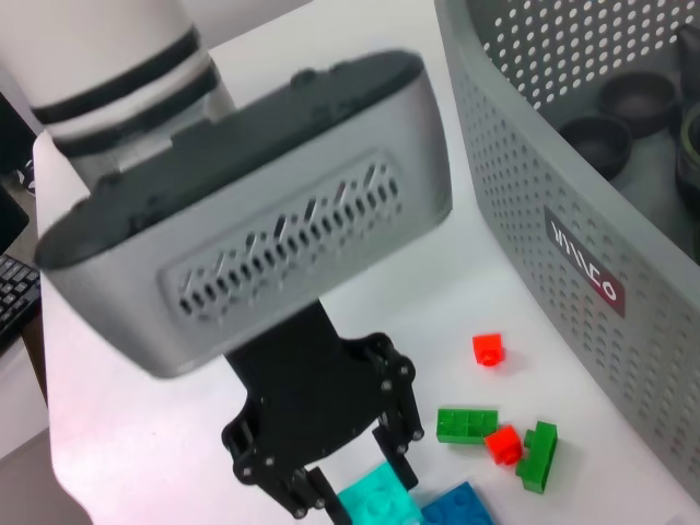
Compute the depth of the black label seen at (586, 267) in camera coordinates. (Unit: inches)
~10.8 inches.
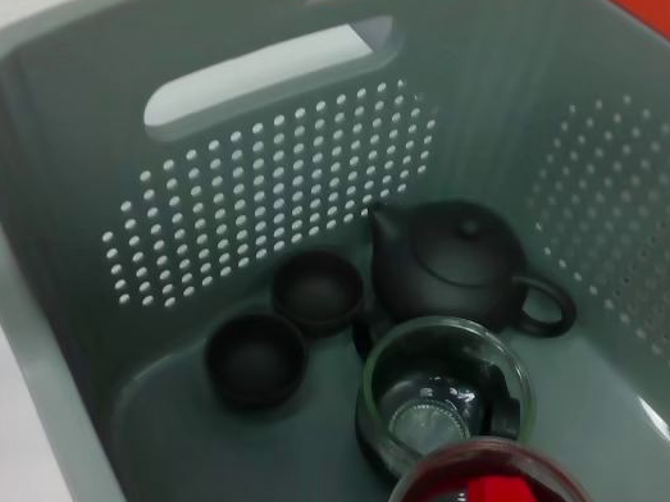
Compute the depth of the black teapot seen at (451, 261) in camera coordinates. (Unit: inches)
~14.6 inches.
